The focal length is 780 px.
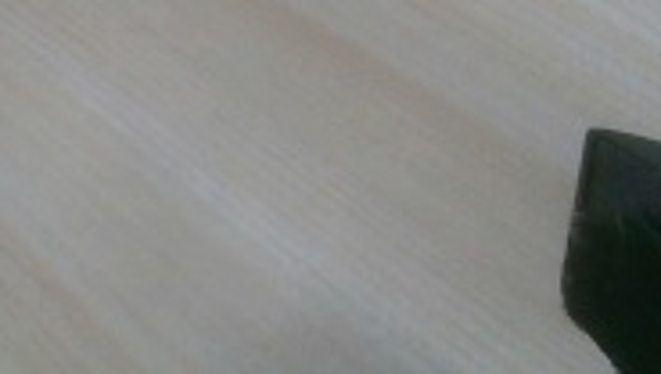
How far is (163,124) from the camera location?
0.17m

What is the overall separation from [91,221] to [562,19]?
114 mm

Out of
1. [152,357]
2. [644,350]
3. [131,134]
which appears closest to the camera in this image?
[644,350]

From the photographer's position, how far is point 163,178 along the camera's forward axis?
162 mm

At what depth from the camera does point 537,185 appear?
16.4 cm

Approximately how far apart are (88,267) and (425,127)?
76 millimetres

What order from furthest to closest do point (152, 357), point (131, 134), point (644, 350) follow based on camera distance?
point (131, 134)
point (152, 357)
point (644, 350)

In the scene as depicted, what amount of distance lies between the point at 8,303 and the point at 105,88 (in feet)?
0.17

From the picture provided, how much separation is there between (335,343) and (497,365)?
28 millimetres

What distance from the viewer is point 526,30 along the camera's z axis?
0.18 m

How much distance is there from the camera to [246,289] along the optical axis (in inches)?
5.97

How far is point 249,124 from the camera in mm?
169

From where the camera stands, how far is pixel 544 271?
156mm

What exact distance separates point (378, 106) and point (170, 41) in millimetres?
51

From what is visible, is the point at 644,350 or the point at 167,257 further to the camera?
the point at 167,257

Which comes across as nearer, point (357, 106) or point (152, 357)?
point (152, 357)

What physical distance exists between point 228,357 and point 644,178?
0.08 m

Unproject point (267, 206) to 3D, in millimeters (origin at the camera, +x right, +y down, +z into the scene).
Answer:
(-13, 4, 160)

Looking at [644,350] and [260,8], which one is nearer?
[644,350]

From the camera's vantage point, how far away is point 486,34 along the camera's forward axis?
0.18 metres

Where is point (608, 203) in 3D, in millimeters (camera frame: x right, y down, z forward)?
(31, 2, 96)

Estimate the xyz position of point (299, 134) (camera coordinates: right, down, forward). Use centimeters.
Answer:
(-0.7, -1.1, 16.8)

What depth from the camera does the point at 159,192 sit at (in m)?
0.16
